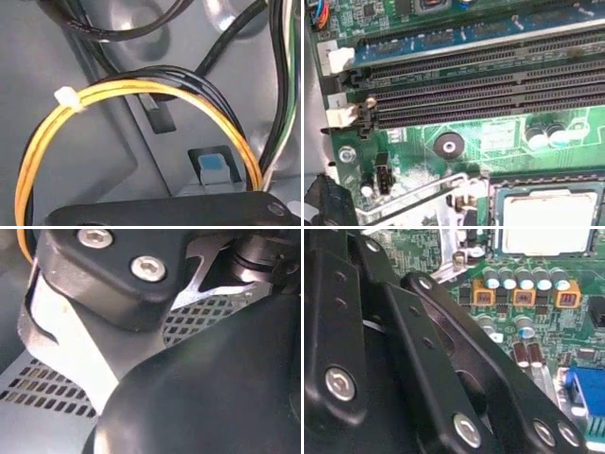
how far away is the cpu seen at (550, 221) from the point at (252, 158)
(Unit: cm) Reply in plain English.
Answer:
The distance of the point at (252, 158) from the cpu seen at (550, 221) is about 12.7 cm.
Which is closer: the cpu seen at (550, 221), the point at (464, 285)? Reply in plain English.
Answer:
Of the cpu seen at (550, 221) and the point at (464, 285), the one in front from the camera's view is the cpu seen at (550, 221).
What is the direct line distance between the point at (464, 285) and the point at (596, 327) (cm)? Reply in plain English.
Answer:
The actual distance between the point at (464, 285) and the point at (596, 327) is close to 6.0 cm.
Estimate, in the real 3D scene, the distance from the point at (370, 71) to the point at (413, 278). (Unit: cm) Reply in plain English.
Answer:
The distance of the point at (370, 71) from the point at (413, 278) is about 7.8 cm.
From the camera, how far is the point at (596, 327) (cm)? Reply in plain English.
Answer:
Along the camera's viewing axis, the point at (596, 327) is 17.7 cm out.
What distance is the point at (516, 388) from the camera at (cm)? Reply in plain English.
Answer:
The point at (516, 388) appears at a camera distance of 9.0 cm.
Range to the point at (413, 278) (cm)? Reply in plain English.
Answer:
The camera's distance to the point at (413, 278) comes out to 12.2 cm.
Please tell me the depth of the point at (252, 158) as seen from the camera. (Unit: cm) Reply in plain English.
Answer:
The camera depth at the point at (252, 158) is 15.4 cm.
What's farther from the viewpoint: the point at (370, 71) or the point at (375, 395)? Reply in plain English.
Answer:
Comparing the point at (375, 395) and the point at (370, 71), the more distant object is the point at (370, 71).
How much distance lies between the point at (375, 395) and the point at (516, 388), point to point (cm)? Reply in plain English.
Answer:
From the point at (375, 395) to the point at (516, 388) it is 4.1 cm.
